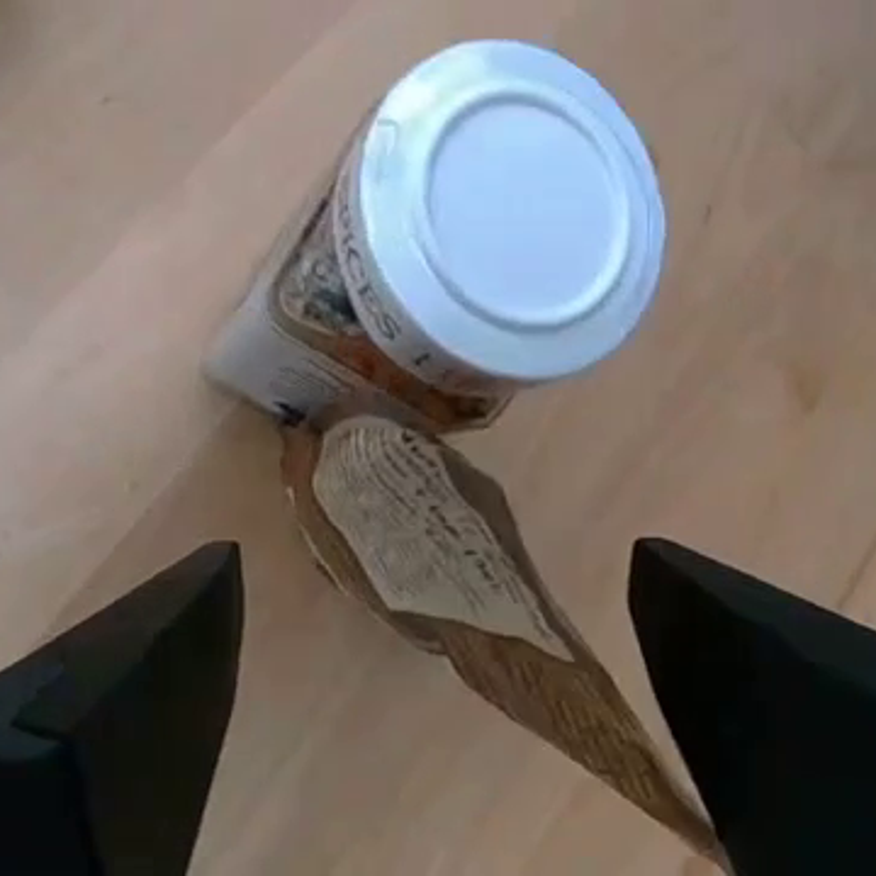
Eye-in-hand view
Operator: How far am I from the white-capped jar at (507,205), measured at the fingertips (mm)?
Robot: 51 mm.
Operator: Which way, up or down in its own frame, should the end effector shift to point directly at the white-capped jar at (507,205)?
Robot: Up.
